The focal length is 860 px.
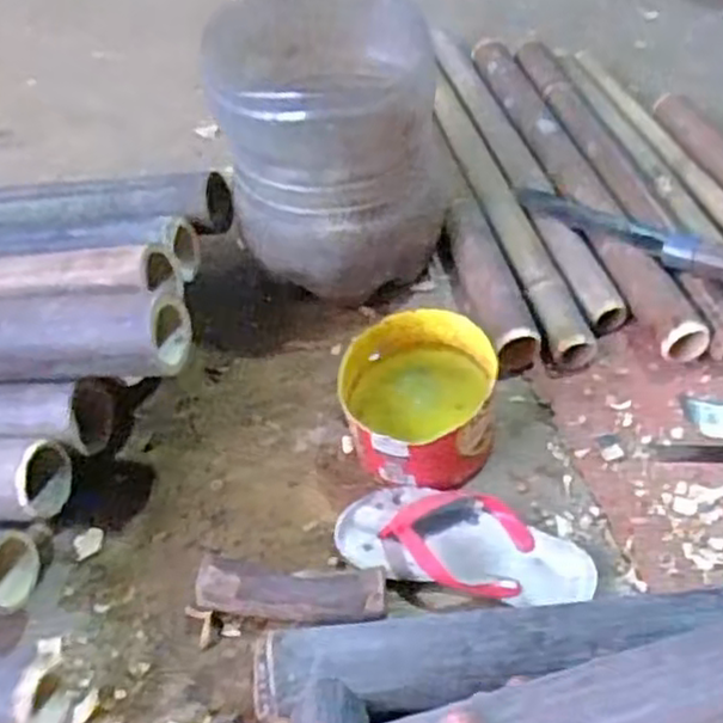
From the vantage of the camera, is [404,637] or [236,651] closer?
[404,637]

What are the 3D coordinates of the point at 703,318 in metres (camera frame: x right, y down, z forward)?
(0.344, -0.042, 0.843)

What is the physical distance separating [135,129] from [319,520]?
0.764 meters

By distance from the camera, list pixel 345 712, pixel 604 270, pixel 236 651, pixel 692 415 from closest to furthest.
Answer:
pixel 345 712
pixel 236 651
pixel 692 415
pixel 604 270

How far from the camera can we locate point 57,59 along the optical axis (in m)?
1.414

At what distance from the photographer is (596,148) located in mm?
1044

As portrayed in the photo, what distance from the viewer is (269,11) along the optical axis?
0.924m

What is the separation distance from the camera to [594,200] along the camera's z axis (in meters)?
0.965

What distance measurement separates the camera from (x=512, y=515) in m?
0.769

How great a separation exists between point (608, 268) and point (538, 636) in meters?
0.436

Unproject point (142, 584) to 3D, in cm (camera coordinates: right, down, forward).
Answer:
(-19.6, 20.4, 79.2)

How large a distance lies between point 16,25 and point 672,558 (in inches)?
52.04

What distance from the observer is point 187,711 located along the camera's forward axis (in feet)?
2.324

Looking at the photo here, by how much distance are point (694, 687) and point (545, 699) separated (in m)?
0.070

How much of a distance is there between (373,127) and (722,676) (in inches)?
22.39

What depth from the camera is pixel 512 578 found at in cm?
74.0

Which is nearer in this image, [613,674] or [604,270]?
[613,674]

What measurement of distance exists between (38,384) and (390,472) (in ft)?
1.062

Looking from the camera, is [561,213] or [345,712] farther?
[561,213]

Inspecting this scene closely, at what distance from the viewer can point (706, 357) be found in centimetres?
84.7

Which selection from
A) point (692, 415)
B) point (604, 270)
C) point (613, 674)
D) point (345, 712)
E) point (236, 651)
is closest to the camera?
point (613, 674)

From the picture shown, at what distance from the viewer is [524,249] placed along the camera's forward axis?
37.33 inches

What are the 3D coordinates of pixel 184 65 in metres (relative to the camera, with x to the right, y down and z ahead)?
(-0.273, -0.463, 1.397)
